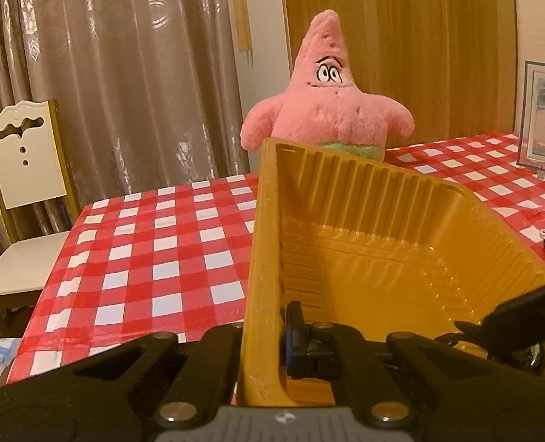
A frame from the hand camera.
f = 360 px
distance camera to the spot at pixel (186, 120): 131.3 cm
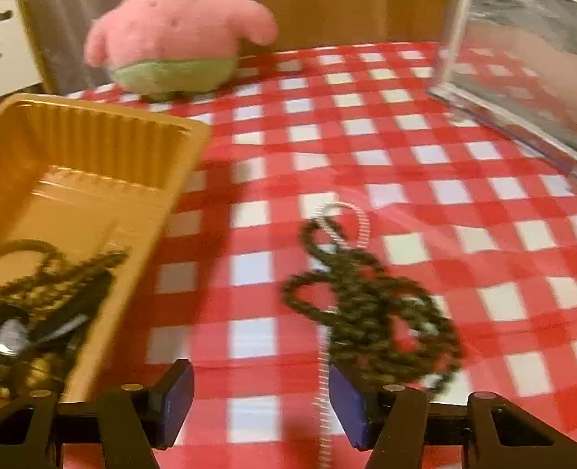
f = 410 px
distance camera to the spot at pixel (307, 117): 42.2 cm
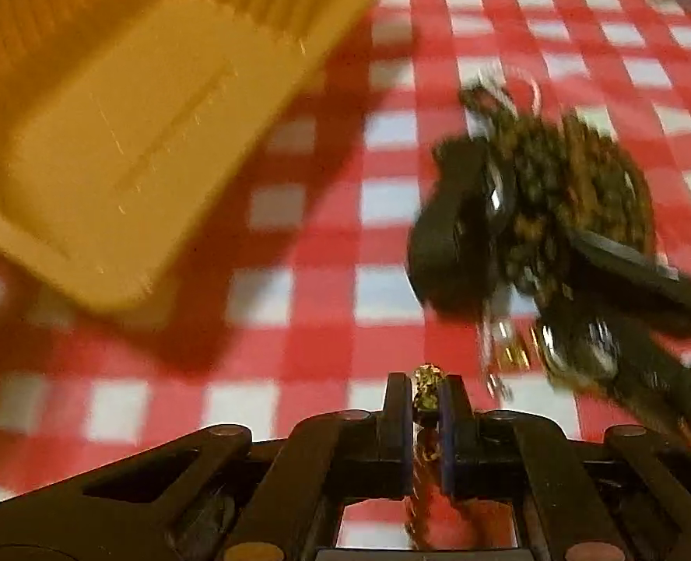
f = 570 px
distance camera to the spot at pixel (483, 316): 22.5 cm
